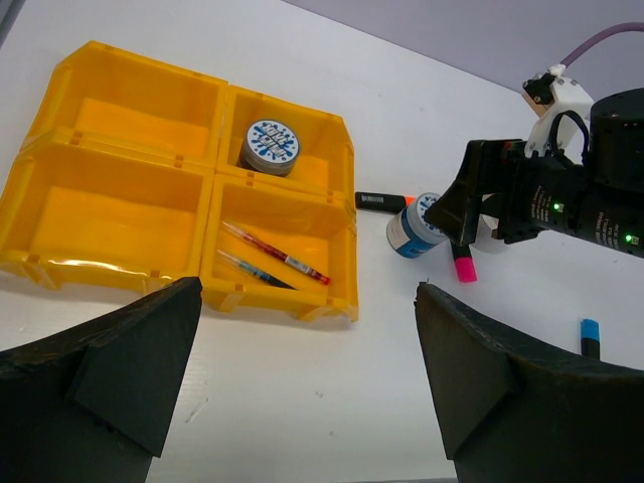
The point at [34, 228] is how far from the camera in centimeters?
37.1
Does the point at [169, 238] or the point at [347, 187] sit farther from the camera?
point at [347, 187]
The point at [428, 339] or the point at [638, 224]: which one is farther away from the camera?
point at [638, 224]
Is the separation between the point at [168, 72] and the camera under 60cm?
yes
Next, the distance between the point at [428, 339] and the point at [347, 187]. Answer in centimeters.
37.8
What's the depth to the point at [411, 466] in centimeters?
42.5
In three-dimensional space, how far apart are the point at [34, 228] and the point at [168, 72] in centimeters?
20.5
